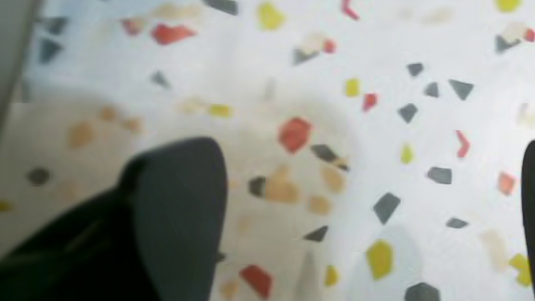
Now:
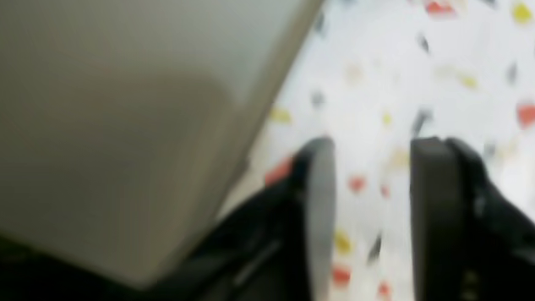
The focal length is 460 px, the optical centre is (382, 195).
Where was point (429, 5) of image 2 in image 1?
[158, 33]
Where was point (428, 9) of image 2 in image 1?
[158, 38]
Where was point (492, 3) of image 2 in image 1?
[234, 12]
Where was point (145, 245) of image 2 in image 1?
out of view
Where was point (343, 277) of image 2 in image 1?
out of view
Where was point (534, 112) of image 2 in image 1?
[303, 126]
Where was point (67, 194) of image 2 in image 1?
out of view
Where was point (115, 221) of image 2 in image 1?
out of view
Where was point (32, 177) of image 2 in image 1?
out of view
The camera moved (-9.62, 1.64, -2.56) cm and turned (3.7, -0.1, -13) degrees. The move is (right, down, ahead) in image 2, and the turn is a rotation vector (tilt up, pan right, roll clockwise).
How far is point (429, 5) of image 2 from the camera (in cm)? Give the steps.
Match in image 1: (158, 33)
Lens distortion: small
Corrected for the turn = (158, 33) rotated by (-3.7, 0.1, 13) degrees = (202, 21)
Disparity in x = 202 - 429 = -227 px
Pixels from centre = 202 - 382 = -180 px
Depth = (focal length * move right - pixels from centre * move ahead) / disparity = (460 * (-9.62) - (-180) * (-2.56)) / (-227) = (-4425.2 - 460.8) / (-227) = -4886 / (-227) = 21.5 cm
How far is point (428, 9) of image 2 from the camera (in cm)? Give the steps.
Match in image 1: (158, 38)
Lens distortion: small
Corrected for the turn = (158, 38) rotated by (-3.7, 0.1, 13) degrees = (201, 26)
Disparity in x = 201 - 428 = -227 px
Pixels from centre = 201 - 382 = -181 px
Depth = (focal length * move right - pixels from centre * move ahead) / disparity = (460 * (-9.62) - (-181) * (-2.56)) / (-227) = (-4425.2 - 463.36) / (-227) = -4888.56 / (-227) = 21.5 cm
